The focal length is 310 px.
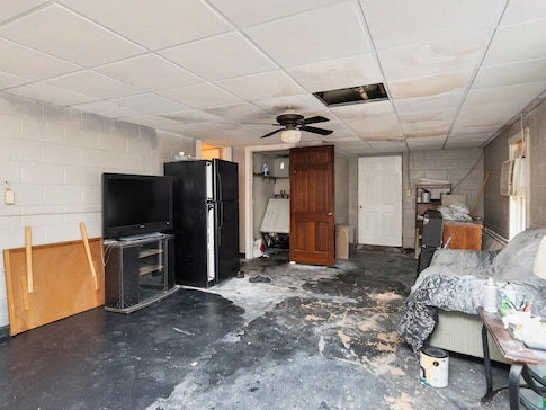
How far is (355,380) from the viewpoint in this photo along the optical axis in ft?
7.62

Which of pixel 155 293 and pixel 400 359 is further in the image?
pixel 155 293

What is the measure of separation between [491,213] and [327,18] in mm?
5570

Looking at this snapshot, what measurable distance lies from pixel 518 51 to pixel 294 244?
4468 mm

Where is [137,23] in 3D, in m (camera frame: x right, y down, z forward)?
(-0.78, -1.05, 1.75)

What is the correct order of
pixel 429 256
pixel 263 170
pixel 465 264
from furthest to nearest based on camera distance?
1. pixel 263 170
2. pixel 429 256
3. pixel 465 264

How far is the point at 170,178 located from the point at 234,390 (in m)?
2.96

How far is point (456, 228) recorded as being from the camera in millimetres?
5007

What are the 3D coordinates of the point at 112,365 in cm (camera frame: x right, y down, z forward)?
(-129, 128, 247)

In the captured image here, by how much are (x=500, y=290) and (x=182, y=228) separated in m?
3.71

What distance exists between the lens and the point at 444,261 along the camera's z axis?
3687mm

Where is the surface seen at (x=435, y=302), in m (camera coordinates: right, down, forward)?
(1.28, 0.77, 2.55)

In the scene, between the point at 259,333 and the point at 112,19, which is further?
the point at 259,333

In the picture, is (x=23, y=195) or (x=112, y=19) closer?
(x=112, y=19)

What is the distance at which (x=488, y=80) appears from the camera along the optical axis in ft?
9.05

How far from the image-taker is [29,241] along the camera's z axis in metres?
3.08

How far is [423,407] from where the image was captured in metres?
2.05

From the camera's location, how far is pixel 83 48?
6.72 ft

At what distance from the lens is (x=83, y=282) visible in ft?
11.7

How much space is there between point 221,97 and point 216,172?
1.56 m

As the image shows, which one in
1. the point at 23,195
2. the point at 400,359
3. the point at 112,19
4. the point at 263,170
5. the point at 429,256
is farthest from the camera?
the point at 263,170

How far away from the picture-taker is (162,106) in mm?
3400

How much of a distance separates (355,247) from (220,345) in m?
5.27
